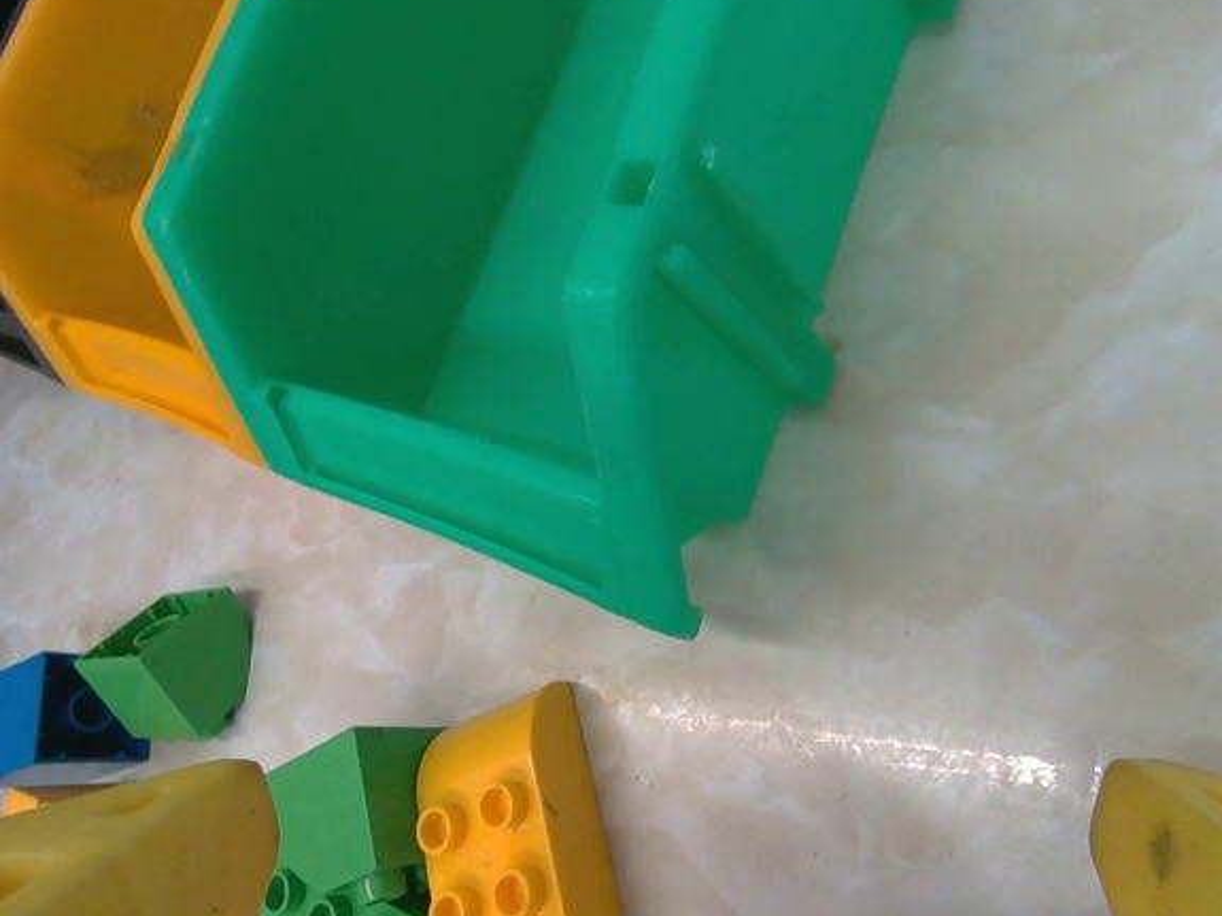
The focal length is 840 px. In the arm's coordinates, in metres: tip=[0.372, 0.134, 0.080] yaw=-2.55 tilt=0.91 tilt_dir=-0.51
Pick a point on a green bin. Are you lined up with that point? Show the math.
Green bin: at (489, 245)
Where the gripper would land, going straight down: (872, 790)
Offset right in the picture ≈ -0.091 m
Offset up in the picture ≈ 0.138 m
Picture right, in the arm's axes = (cos(yaw), sin(yaw)) = (cos(-2.55), sin(-2.55)) = (-0.830, -0.558)
Picture up, in the arm's axes = (-sin(yaw), cos(yaw)) = (0.558, -0.830)
Move = offset right · picture right + offset up · picture up = -0.091 · (-0.830, -0.558) + 0.138 · (0.558, -0.830) = (0.153, -0.064) m
Goal = tip + move = (0.372, 0.134) + (0.153, -0.064) = (0.525, 0.070) m
Distance to move = √(0.153² + (-0.064)²) = 0.166 m
Lined up (within 0.02 m)? 0.166 ≥ 0.02, so no
